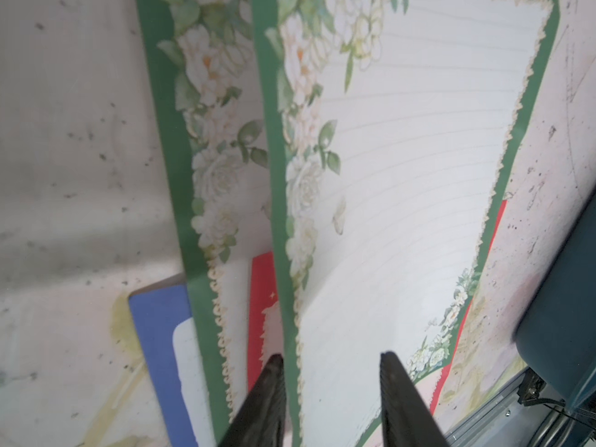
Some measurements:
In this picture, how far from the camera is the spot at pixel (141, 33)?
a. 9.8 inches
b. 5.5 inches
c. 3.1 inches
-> c.
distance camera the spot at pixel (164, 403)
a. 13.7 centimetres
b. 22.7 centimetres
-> a.
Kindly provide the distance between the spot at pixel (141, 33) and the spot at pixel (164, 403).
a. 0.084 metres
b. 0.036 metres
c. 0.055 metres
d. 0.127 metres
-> d.
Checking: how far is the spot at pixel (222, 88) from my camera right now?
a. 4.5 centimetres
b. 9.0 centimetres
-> b.
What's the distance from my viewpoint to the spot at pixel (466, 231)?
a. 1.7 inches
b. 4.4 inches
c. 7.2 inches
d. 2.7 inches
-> c.
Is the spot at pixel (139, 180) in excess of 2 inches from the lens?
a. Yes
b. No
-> a.
